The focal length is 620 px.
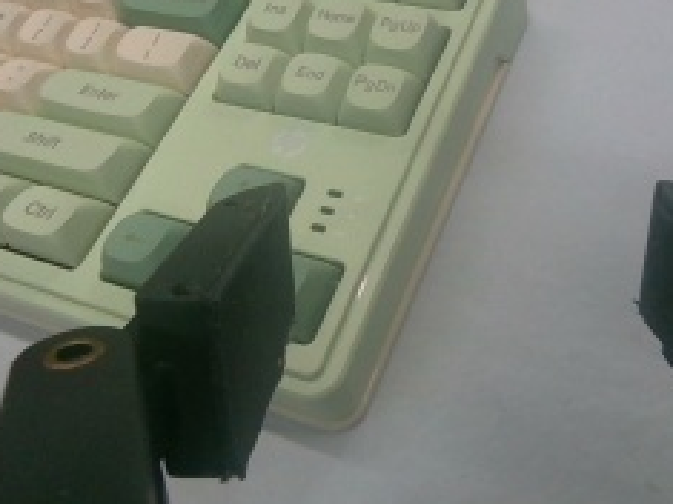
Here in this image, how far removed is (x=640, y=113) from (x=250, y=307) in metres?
0.14

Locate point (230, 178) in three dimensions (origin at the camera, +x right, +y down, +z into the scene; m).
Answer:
(-0.026, -0.018, 0.160)

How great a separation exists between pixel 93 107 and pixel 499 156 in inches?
4.47

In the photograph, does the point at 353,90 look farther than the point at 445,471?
Yes

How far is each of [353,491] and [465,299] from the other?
53mm

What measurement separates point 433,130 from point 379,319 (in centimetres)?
5.0

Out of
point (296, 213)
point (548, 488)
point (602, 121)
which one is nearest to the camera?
point (548, 488)

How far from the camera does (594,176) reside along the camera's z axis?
0.546ft

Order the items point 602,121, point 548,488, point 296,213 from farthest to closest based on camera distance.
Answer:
point 602,121
point 296,213
point 548,488

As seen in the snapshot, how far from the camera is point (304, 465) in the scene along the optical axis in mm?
145

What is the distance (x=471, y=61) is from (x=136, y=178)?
0.305ft

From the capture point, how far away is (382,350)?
5.79 inches

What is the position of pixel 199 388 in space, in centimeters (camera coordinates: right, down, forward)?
(-1.5, 1.6, 7.5)

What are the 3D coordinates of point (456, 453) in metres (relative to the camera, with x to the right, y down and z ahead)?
(0.027, 0.045, 0.138)

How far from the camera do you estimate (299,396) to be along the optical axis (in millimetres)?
133

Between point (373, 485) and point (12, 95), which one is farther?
point (12, 95)

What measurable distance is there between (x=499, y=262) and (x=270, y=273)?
0.09 metres

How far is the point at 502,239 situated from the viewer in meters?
0.16

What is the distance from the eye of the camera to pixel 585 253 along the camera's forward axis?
15.5cm

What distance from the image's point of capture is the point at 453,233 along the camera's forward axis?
16.8cm

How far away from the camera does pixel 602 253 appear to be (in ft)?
0.51

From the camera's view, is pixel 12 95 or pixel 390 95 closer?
pixel 390 95

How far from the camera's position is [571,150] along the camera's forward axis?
173 millimetres
